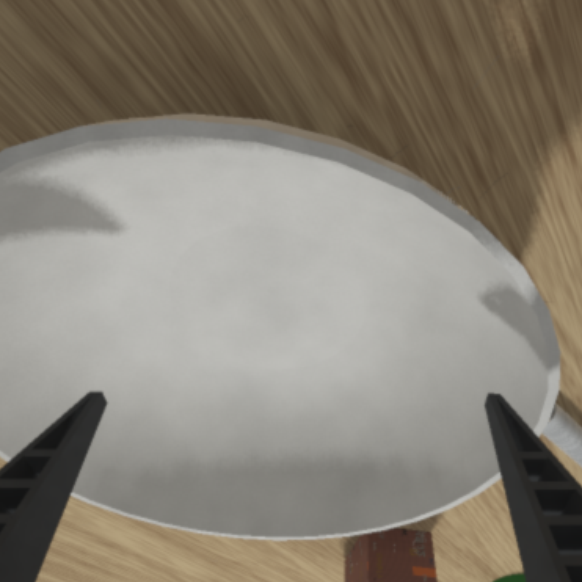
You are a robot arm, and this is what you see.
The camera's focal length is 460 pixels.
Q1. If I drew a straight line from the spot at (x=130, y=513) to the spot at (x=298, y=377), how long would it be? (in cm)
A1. That's roughly 8.7 cm.

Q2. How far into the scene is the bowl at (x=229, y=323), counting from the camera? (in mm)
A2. It's about 192 mm away.

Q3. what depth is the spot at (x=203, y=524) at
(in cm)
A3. It's roughly 20.7 cm from the lens.

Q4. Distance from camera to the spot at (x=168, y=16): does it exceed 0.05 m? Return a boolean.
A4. true

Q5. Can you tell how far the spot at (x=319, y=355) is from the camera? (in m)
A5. I'd say 0.199 m.

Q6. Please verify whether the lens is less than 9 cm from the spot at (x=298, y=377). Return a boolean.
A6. false

